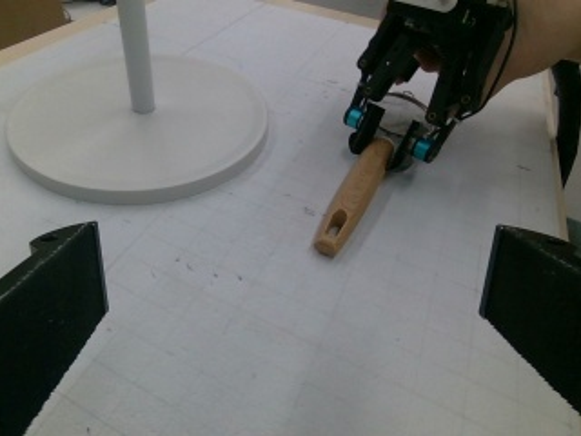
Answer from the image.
[request] Hey, how wide's the wooden handle?
[reply] 0.8 in
